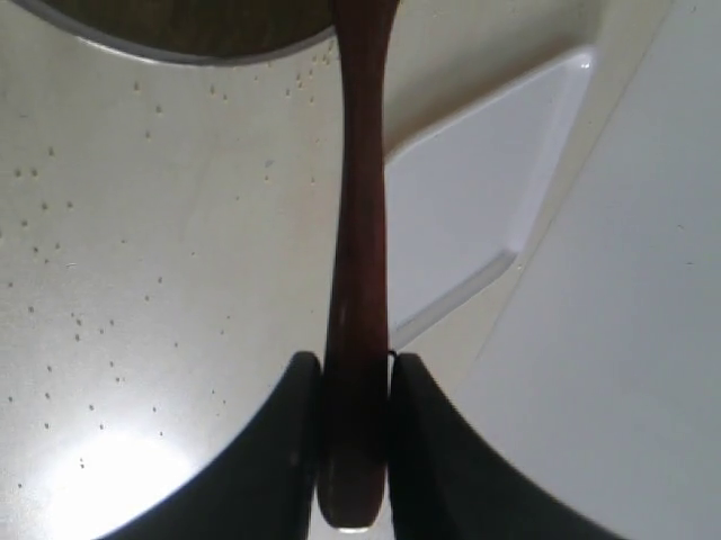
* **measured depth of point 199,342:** 12.6 inches.
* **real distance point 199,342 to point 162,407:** 2.2 inches.
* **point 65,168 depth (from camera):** 7.8 inches.
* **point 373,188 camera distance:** 4.4 inches.
